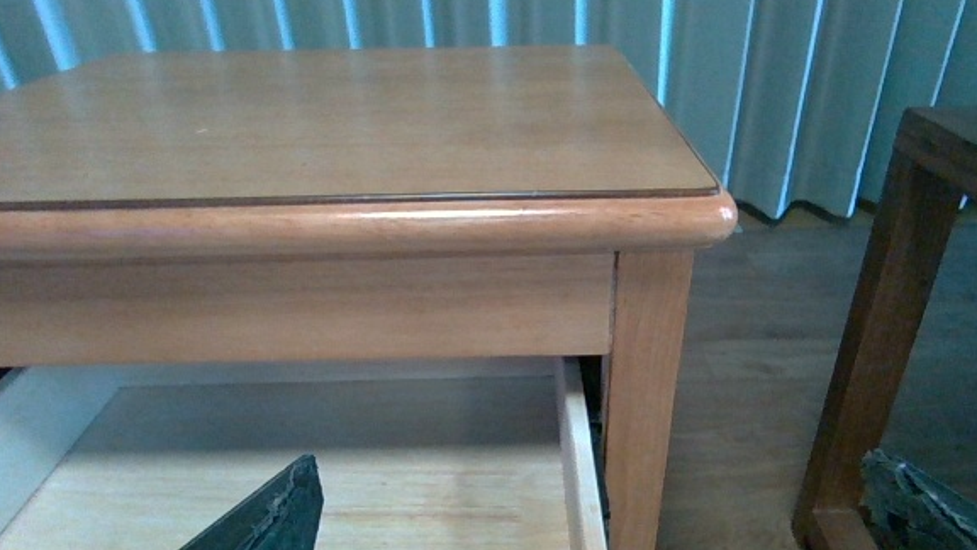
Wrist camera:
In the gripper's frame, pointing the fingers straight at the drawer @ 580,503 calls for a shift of 1.6 cm right and 16.6 cm down.
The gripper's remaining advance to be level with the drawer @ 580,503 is 15.9 cm.
